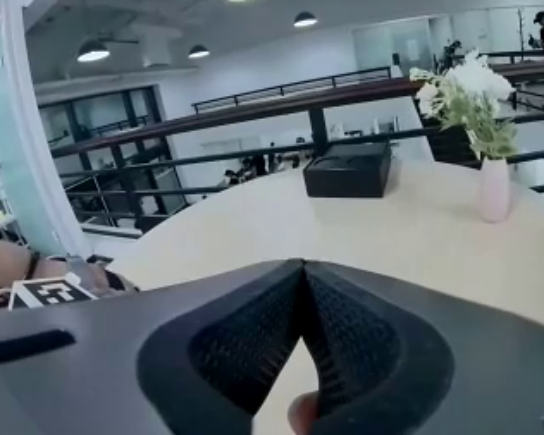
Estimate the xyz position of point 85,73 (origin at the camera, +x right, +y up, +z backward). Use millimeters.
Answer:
(-3466, 2303, -3733)

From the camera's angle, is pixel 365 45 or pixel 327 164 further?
pixel 365 45

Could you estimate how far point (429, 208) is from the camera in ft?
1.65

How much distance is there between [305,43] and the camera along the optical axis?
16.860 feet

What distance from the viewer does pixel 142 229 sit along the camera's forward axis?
1820 millimetres

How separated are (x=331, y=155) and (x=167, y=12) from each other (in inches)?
217.41

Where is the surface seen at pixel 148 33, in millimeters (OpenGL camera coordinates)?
(-2379, 3136, -3763)

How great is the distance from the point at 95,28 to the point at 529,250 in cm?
577.9

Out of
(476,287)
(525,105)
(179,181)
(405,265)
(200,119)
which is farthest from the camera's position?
(179,181)

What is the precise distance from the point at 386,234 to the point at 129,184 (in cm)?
167.6

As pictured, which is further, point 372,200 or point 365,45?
point 365,45

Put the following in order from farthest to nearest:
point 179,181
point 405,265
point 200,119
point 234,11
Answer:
point 179,181, point 234,11, point 200,119, point 405,265

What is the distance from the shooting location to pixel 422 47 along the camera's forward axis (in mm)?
4769

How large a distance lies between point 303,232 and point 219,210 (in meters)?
0.30

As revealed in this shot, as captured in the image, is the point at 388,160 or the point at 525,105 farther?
the point at 525,105

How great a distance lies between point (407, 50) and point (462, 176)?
21.163 feet

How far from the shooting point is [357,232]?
20.31 inches

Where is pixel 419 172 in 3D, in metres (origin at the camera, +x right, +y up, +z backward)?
(0.405, 0.107, -0.644)

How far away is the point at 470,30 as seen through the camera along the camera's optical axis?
3946 mm

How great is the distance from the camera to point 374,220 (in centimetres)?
53.3

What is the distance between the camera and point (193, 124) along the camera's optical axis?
121.6 cm

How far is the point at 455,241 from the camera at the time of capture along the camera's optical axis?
406 mm

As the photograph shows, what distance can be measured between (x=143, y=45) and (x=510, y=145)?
209.67 inches
